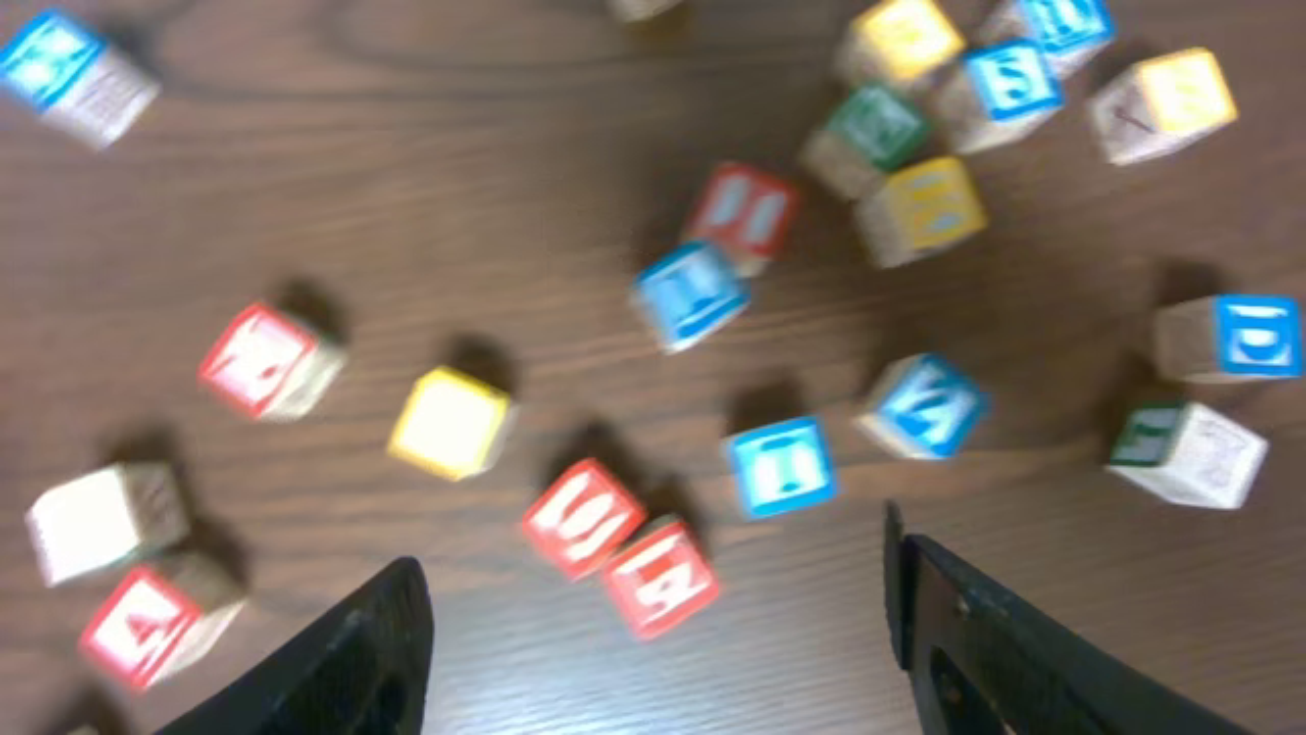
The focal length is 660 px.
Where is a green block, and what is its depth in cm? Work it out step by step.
Position in the image: (878, 121)
Opposite edges: (849, 99), (914, 152)
Size in the image = √((914 - 849)² + (152 - 99)²) = 84 px
Actual size ≈ 3.3 cm
Depth = focal length · actual size / size in the image = 660 · 3.3 / 84 = 25.9 cm
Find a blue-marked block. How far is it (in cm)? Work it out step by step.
Position in the image: (927, 409)
Opposite edges: (881, 379), (964, 439)
Size in the image = √((964 - 881)² + (439 - 379)²) = 102 px
Actual size ≈ 3.6 cm
Depth = focal length · actual size / size in the image = 660 · 3.6 / 102 = 23.3 cm
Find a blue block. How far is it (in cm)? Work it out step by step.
Position in the image: (778, 452)
Opposite edges: (737, 481), (829, 453)
Size in the image = √((829 - 737)² + (481 - 453)²) = 96 px
Actual size ≈ 3.5 cm
Depth = focal length · actual size / size in the image = 660 · 3.5 / 96 = 24.1 cm
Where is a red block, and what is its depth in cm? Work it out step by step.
Position in the image: (586, 513)
Opposite edges: (546, 555), (619, 482)
Size in the image = √((619 - 546)² + (555 - 482)²) = 103 px
Actual size ≈ 3.7 cm
Depth = focal length · actual size / size in the image = 660 · 3.7 / 103 = 23.7 cm
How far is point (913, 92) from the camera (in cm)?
26.9
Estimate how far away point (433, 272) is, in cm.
27.6
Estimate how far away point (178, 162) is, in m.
0.28
